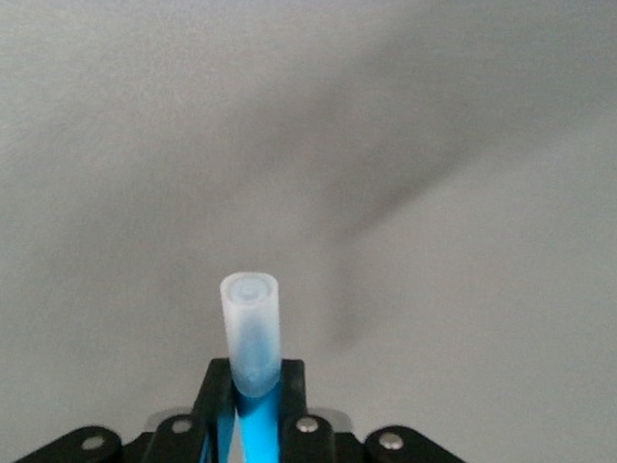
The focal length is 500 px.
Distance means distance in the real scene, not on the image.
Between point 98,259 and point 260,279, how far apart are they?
0.344ft

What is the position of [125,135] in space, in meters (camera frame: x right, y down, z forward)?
(-0.068, -0.036, 0.180)

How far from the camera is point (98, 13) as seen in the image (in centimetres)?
15.6

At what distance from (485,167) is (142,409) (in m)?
0.21

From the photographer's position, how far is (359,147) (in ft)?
0.66

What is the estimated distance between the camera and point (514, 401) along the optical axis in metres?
0.32

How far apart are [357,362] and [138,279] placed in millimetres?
128

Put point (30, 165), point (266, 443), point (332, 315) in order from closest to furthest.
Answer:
point (266, 443) → point (30, 165) → point (332, 315)

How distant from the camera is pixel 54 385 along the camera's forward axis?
9.66 inches

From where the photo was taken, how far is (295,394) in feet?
0.46

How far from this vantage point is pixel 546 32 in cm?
18.9

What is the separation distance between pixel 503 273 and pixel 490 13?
129mm

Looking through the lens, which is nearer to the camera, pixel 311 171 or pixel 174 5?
pixel 174 5

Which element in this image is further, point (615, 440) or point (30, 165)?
point (615, 440)

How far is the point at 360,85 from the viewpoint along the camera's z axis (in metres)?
0.19

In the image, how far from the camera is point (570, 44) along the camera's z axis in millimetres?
193

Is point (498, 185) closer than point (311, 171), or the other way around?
point (311, 171)

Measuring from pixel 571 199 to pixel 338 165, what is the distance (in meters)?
0.12

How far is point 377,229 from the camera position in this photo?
0.743 feet

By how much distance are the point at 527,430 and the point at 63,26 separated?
35.8cm

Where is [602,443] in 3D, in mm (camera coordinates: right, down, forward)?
(212, 153, 373)

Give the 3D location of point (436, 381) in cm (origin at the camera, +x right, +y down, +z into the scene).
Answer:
(7.5, 8.8, 29.8)

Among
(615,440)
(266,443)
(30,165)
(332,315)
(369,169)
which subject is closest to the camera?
(266,443)
